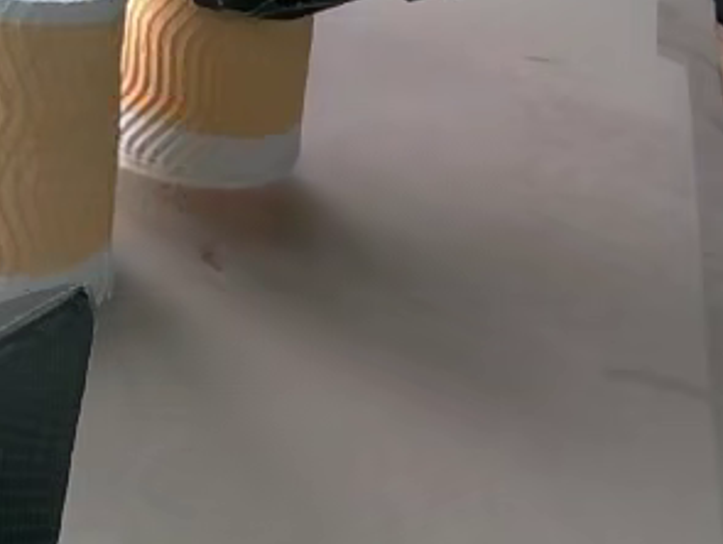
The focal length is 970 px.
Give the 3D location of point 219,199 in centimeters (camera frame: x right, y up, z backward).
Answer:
(-4.6, 2.4, -31.5)

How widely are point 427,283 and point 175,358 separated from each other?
9.6cm

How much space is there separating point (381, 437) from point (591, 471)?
5.9cm

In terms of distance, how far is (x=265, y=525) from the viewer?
0.699ft

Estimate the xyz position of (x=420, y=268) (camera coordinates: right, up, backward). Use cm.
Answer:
(1.9, 0.1, -31.8)

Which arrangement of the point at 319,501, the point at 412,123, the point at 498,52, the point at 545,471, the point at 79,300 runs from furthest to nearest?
1. the point at 498,52
2. the point at 412,123
3. the point at 545,471
4. the point at 319,501
5. the point at 79,300

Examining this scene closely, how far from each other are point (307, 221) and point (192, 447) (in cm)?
11.3

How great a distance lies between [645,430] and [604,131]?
0.21 metres

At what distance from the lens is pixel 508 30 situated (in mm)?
540

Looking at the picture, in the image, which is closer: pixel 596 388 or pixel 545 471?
pixel 545 471

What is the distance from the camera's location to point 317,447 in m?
0.24

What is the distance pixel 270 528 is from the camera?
21.3 centimetres

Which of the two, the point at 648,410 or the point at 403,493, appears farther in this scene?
the point at 648,410

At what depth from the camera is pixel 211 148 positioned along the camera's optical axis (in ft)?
1.01

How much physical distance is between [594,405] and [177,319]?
122mm

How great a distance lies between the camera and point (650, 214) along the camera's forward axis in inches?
15.80

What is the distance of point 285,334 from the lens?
27.0 cm

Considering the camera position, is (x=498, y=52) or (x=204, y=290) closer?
(x=204, y=290)

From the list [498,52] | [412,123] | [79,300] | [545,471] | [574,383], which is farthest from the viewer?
[498,52]

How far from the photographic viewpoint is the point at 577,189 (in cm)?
40.0

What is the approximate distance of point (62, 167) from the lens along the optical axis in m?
0.23

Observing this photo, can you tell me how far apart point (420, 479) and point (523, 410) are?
0.05 meters

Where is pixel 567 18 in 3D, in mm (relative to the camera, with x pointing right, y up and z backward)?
(126, 156, -593)
